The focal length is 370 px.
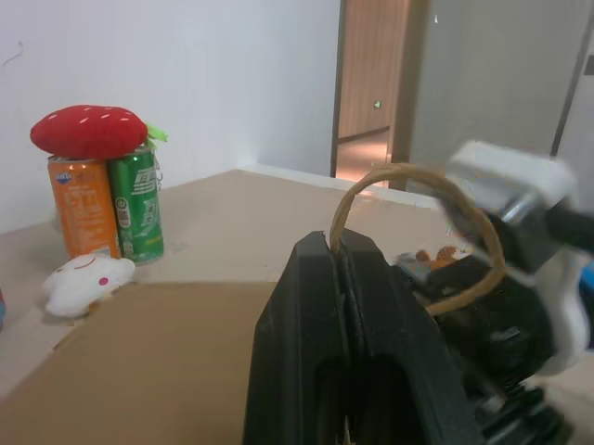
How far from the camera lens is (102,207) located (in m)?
0.422

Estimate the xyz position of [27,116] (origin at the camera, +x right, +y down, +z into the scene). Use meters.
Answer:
(-0.397, -0.157, 0.540)

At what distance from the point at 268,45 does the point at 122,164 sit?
2.135ft

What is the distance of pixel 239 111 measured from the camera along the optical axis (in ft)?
2.988

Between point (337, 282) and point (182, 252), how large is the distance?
459mm

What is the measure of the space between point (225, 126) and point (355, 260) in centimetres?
86.1

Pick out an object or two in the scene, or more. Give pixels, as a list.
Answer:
- cord handle [407,200]

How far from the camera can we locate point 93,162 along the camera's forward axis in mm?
406

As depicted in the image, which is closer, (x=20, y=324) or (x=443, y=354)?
(x=443, y=354)

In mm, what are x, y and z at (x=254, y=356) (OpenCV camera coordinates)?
(-7, 24, 64)

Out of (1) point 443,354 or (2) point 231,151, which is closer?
(1) point 443,354

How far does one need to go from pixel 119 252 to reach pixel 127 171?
99mm

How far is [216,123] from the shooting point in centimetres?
85.6

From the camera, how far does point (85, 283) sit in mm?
368

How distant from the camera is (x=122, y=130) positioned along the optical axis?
400 millimetres

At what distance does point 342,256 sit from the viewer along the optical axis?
7.8 centimetres

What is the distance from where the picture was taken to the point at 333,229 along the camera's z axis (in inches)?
3.60
